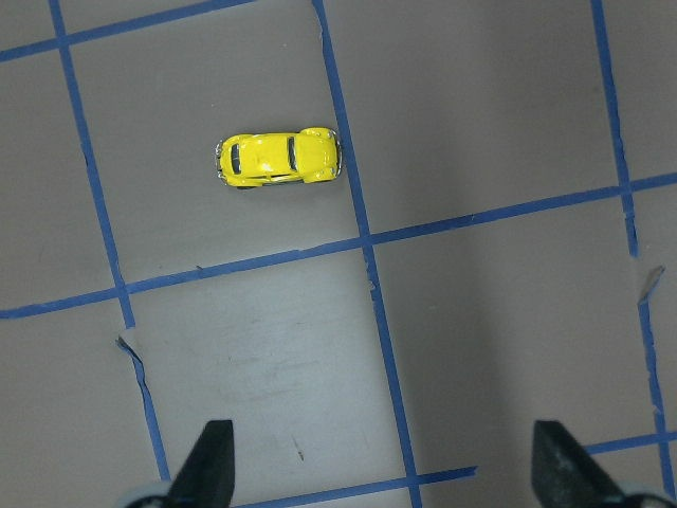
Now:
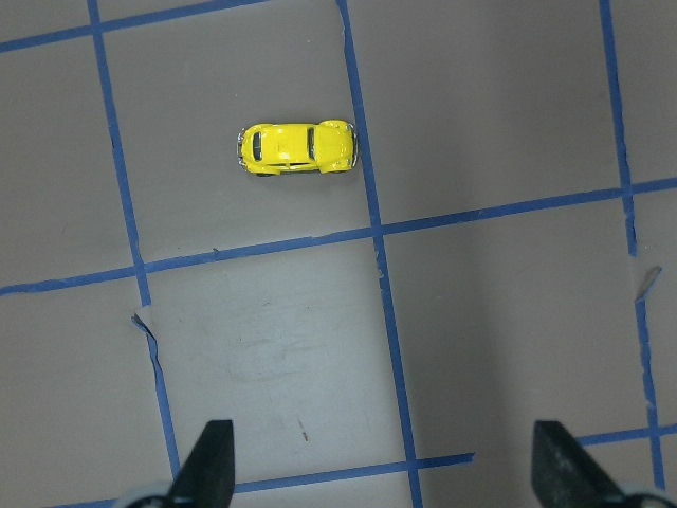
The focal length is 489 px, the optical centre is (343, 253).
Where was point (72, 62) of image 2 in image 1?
[40, 78]
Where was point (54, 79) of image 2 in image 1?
[22, 97]
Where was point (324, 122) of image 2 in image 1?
[305, 130]
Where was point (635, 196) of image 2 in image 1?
[634, 194]
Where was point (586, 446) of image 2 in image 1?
[592, 454]
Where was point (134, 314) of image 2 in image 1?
[118, 337]
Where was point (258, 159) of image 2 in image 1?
[238, 172]
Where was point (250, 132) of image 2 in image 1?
[228, 144]
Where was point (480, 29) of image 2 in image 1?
[466, 24]
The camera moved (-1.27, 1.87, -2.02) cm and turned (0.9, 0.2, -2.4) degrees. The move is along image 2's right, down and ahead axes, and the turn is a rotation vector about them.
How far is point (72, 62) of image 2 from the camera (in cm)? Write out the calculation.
Match in image 1: (40, 78)
Lens distortion: small
Without the rotation = (40, 78) rotated by (-0.9, -0.2, 2.4) degrees = (47, 74)
Shift in x = 47 − 72 = -25 px
Pixels from centre = 47 − 343 = -296 px
Depth = (focal length × move right − pixels from centre × move ahead) ÷ shift = (489 × (-1.27) − (-296) × (-2.02)) ÷ (-25) = (-621.03 − 597.92) ÷ (-25) = -1218.95 ÷ (-25) = 48.8 cm
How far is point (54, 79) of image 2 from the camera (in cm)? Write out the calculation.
Match in image 1: (22, 97)
Lens distortion: small
Without the rotation = (22, 97) rotated by (-0.9, -0.2, 2.4) degrees = (28, 92)
Shift in x = 28 − 54 = -26 px
Pixels from centre = 28 − 343 = -315 px
Depth = (focal length × move right − pixels from centre × move ahead) ÷ shift = (489 × (-1.27) − (-315) × (-2.02)) ÷ (-26) = (-621.03 − 636.3) ÷ (-26) = -1257.33 ÷ (-26) = 48.4 cm
